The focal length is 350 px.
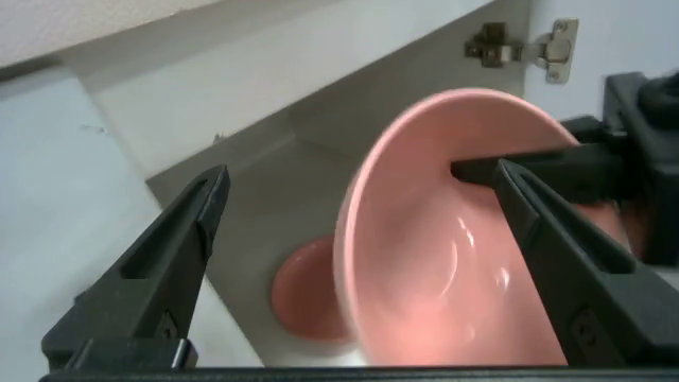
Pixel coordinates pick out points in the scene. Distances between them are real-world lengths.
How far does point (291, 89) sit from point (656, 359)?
0.169 m

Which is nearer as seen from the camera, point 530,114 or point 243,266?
point 530,114

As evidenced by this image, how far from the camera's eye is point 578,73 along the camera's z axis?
0.345 meters

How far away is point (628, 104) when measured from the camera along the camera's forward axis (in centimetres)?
17.7

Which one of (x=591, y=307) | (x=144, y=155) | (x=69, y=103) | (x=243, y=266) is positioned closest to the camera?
(x=591, y=307)

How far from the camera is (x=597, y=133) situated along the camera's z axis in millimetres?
191

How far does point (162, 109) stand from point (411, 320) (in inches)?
6.10

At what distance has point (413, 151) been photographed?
18.8 centimetres

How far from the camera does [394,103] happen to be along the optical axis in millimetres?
527

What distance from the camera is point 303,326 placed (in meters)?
0.394

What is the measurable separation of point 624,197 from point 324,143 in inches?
22.95

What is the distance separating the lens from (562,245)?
0.089m

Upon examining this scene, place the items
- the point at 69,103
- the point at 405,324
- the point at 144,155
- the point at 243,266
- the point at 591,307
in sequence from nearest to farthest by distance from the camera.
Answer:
the point at 591,307
the point at 69,103
the point at 144,155
the point at 405,324
the point at 243,266

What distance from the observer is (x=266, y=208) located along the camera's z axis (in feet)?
2.028

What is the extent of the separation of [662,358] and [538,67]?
370 mm

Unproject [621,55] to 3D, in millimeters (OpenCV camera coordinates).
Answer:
(260, -129, 318)

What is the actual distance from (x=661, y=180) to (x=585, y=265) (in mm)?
100

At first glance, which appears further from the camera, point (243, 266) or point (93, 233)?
point (243, 266)

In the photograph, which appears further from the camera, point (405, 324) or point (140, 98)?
point (405, 324)

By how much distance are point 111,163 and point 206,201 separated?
0.057 m

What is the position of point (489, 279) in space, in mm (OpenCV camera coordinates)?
(87, 48, 200)

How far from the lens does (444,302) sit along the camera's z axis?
19.4 centimetres

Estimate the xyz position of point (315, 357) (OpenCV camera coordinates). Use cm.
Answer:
(-2.5, 17.7, 37.9)
